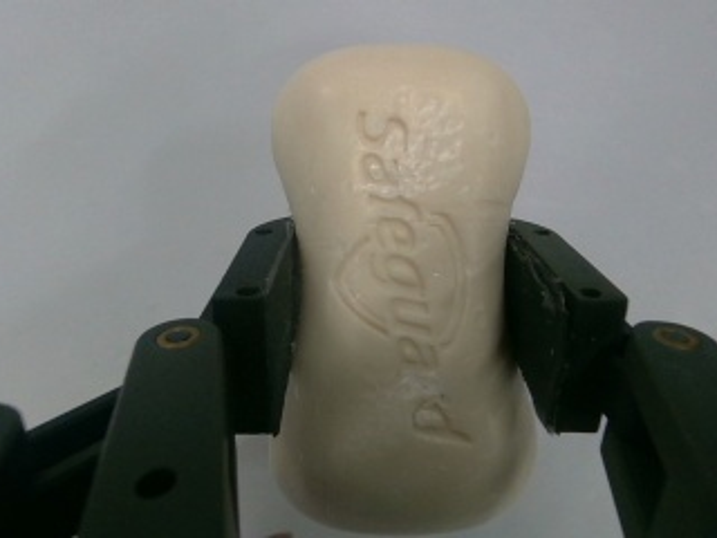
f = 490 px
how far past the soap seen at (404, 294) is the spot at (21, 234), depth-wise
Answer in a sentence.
Depth difference is 6.0cm.

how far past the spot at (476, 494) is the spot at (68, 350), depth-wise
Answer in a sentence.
Depth difference is 5.6cm.

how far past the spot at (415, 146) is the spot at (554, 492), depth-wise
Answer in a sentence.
Depth difference is 6.6cm.

